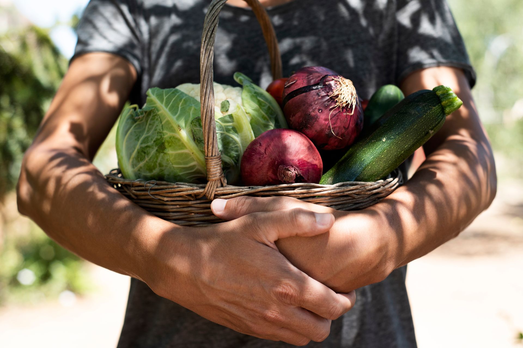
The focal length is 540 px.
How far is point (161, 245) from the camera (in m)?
0.532
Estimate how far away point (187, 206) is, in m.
0.552
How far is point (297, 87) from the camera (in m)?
0.580
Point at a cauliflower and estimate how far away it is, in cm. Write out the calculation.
Pixel: (221, 96)
Edges: (176, 86), (241, 103)
Span in pixels = √((241 − 176)² + (103 − 86)²) = 67 px
Real span ≈ 7.7 cm
Depth = focal length × real span / span in pixels = 540 × 7.7 / 67 = 62.1 cm
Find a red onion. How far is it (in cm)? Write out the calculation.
Pixel: (323, 107)
Edges: (294, 73), (352, 141)
Span in pixels = √((352 − 294)² + (141 − 73)²) = 89 px
Real span ≈ 9.6 cm
Depth = focal length × real span / span in pixels = 540 × 9.6 / 89 = 58.2 cm
